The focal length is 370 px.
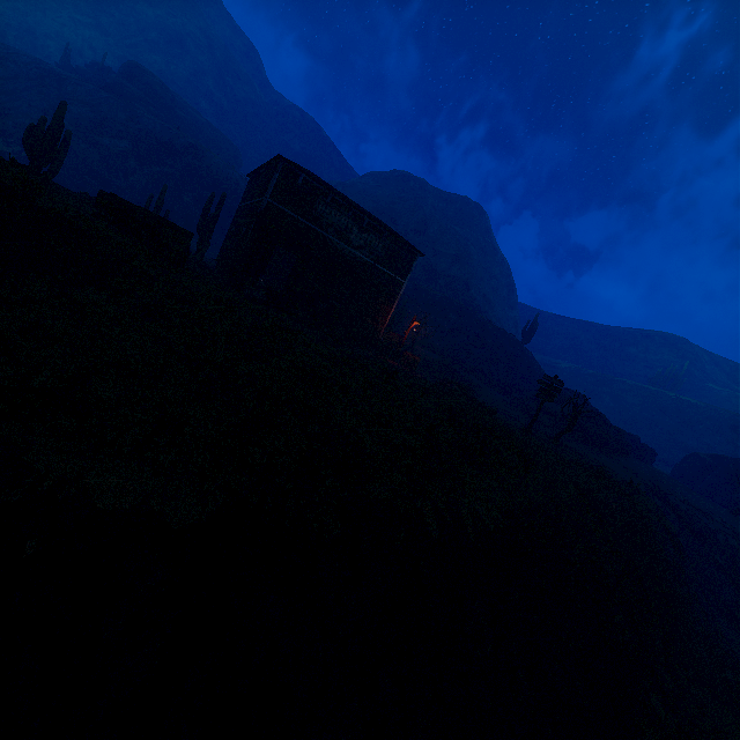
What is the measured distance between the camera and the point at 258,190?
2133 cm

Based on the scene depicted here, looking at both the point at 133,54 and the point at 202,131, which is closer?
the point at 202,131

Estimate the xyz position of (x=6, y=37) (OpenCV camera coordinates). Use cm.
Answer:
(-5399, -4936, 5494)

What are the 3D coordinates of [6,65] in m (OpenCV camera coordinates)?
(-39.53, -33.12, 40.22)

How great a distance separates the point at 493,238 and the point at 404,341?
177ft

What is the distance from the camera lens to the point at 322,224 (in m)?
20.8

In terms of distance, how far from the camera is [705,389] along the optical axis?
237 ft

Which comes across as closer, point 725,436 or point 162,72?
point 725,436

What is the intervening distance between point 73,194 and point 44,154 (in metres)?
2.47

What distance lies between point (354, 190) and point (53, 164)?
49412mm

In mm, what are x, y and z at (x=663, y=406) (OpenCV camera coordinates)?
(44585, 5540, 56281)

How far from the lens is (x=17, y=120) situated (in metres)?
37.0

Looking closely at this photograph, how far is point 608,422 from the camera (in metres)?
30.6

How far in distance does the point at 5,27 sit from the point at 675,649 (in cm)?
9912

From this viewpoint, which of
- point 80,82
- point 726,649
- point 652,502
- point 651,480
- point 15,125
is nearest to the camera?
point 726,649

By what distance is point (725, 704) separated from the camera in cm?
1191

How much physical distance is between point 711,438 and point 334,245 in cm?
5777

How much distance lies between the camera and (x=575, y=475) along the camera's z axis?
16.0 m

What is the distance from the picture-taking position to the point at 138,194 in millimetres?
38500

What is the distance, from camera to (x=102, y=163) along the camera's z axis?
38.1 m

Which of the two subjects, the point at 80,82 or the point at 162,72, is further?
the point at 162,72

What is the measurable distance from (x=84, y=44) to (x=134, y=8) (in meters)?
20.4

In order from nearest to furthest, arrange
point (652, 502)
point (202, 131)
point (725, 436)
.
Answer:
point (652, 502) → point (725, 436) → point (202, 131)
